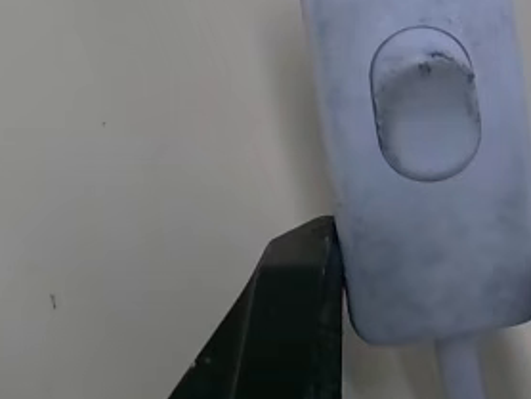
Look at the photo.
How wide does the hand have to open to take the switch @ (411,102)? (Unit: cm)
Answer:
1.1 centimeters
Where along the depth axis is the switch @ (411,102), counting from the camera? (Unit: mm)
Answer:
83 millimeters
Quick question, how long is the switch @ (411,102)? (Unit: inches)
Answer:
0.7 inches
